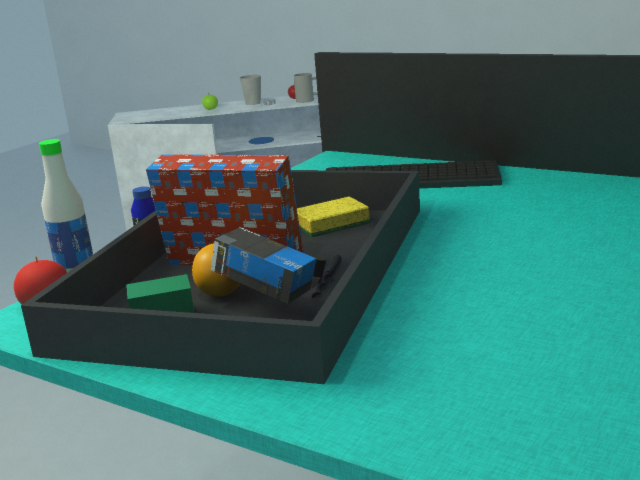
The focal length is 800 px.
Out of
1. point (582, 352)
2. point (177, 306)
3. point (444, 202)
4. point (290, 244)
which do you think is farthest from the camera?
point (444, 202)

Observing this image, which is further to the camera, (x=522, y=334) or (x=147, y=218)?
(x=147, y=218)

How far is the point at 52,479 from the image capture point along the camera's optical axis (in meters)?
2.284

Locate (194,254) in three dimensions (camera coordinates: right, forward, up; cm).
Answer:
(-20.0, 128.2, -2.3)

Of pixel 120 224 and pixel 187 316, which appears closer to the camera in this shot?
pixel 187 316

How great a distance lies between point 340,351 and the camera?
3.246 feet

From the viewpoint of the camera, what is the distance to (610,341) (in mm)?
969

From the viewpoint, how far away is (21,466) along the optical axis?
2354 mm

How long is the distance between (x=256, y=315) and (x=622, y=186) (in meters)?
0.784

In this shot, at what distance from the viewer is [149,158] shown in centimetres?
307.5

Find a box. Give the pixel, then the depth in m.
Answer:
(222, 200), 1.214 m

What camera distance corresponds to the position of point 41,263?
116.3 centimetres

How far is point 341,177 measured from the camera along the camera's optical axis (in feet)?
4.817

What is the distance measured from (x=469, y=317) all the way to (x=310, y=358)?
0.249 metres

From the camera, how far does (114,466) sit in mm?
2317

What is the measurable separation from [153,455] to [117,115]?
1.476 meters

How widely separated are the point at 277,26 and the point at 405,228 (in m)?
3.397

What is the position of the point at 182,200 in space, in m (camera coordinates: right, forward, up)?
(-0.211, 1.235, 0.061)
